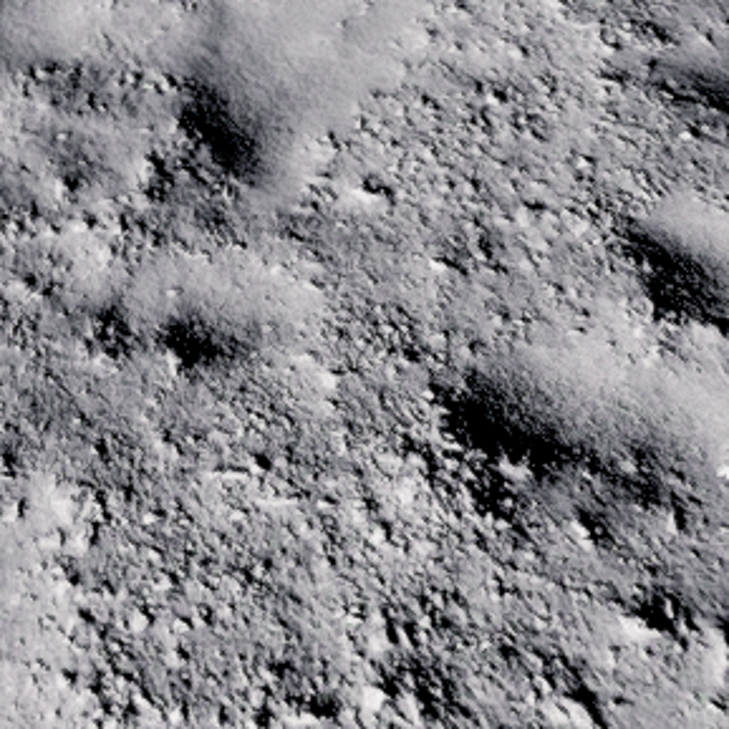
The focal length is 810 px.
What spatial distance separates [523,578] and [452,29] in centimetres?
313

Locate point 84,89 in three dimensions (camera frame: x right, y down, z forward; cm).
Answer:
(-143, -140, 469)

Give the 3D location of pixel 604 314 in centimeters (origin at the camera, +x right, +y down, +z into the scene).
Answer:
(100, -19, 326)

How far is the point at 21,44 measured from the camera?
16.4 ft

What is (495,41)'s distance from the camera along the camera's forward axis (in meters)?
4.41

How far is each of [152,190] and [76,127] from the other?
2.25ft

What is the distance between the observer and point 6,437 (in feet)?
11.1

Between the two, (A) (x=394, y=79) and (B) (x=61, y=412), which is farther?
(A) (x=394, y=79)

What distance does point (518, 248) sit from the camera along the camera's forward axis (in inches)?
140

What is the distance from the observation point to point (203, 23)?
487 cm

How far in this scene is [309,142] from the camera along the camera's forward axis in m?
4.17

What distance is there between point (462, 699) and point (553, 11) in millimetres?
3649

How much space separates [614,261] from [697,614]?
5.22ft

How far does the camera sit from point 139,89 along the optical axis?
15.1 ft

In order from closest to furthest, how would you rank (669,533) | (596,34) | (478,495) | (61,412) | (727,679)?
(727,679) → (669,533) → (478,495) → (61,412) → (596,34)

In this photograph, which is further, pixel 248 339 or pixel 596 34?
pixel 596 34

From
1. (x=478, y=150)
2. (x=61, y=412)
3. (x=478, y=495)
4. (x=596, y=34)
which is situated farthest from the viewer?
(x=596, y=34)

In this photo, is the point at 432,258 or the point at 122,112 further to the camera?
the point at 122,112

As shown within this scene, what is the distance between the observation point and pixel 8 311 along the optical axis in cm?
380

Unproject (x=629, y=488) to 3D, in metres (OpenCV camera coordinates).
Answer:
(0.95, 0.45, 2.76)

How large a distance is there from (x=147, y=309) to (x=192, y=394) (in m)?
0.54

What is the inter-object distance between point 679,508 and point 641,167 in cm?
176

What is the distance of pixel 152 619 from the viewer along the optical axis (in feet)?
9.11
